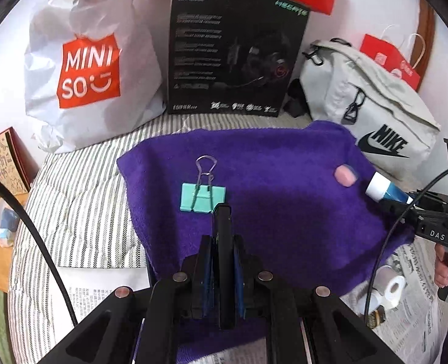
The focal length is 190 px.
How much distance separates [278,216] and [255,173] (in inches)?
2.43

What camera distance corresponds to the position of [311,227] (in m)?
0.18

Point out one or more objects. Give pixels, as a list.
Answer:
- thick black cable (31, 226)
- thin black cable (386, 240)

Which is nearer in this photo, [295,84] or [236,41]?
[236,41]

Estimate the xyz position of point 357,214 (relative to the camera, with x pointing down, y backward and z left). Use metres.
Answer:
(0.041, -0.204, -0.181)

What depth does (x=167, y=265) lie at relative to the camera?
0.13m

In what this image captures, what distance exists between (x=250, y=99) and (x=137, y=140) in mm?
200

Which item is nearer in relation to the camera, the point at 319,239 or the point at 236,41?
the point at 319,239

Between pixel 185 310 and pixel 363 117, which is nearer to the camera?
pixel 185 310

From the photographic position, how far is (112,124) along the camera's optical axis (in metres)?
0.22

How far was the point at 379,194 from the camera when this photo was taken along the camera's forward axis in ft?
0.58

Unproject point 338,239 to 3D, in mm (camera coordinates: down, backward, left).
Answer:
(63, -177, -131)

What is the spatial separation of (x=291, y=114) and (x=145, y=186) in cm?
33.4

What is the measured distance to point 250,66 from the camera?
256mm

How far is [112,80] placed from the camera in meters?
0.16

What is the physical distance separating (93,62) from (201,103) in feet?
0.63

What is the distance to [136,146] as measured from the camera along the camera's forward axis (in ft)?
0.61

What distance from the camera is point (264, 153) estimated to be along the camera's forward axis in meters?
0.24
